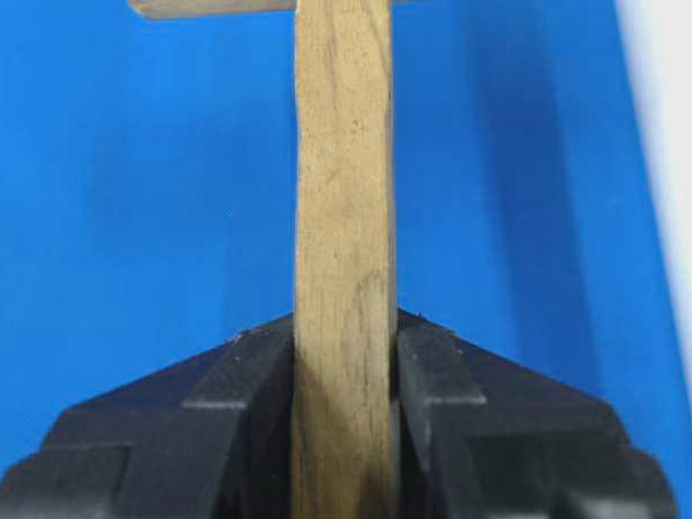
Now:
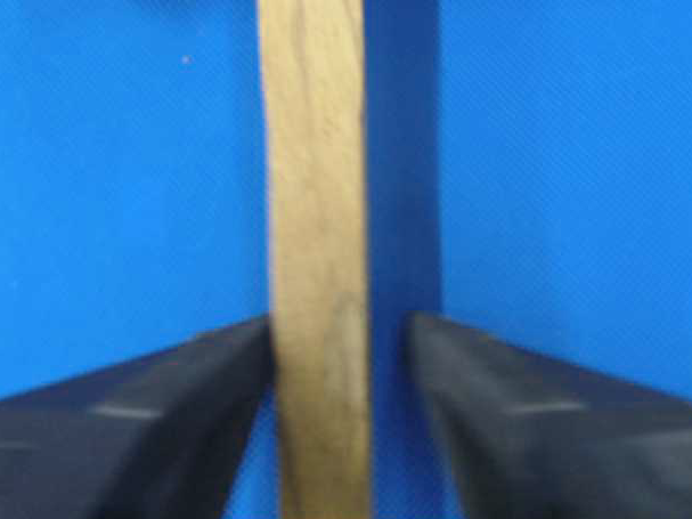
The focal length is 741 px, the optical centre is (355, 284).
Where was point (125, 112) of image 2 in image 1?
[203, 248]
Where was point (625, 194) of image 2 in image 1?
[565, 303]
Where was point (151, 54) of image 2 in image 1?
[222, 207]
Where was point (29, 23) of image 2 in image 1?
[133, 186]
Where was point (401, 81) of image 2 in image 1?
[402, 225]
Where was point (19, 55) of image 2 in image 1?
[127, 208]
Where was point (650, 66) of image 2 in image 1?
[579, 213]
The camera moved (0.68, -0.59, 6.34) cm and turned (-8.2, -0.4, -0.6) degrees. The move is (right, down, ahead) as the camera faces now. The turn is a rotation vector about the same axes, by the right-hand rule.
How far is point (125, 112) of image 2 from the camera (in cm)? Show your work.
In image 1: (203, 248)
Lens distortion: small
Corrected for the turn = (203, 248) rotated by (8.2, 0.4, 0.6) degrees = (207, 139)
Parallax in x = 207 - 125 = 82 px
Pixels from centre = 207 - 355 = -148 px
Depth = (focal length * move right - pixels from centre * move ahead) / parallax = (741 * 0.68 - (-148) * 6.34) / 82 = (503.88 - (-938.32)) / 82 = 1442.2 / 82 = 17.6 cm
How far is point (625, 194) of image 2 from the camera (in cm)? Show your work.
In image 1: (565, 303)
Lens distortion: small
Corrected for the turn = (565, 303) rotated by (8.2, 0.4, 0.6) degrees = (572, 199)
Parallax in x = 572 - 625 = -53 px
Pixels from centre = 572 - 355 = 217 px
Depth = (focal length * move right - pixels from centre * move ahead) / parallax = (741 * 0.68 - 217 * 6.34) / (-53) = (503.88 - 1375.78) / (-53) = -871.9 / (-53) = 16.5 cm
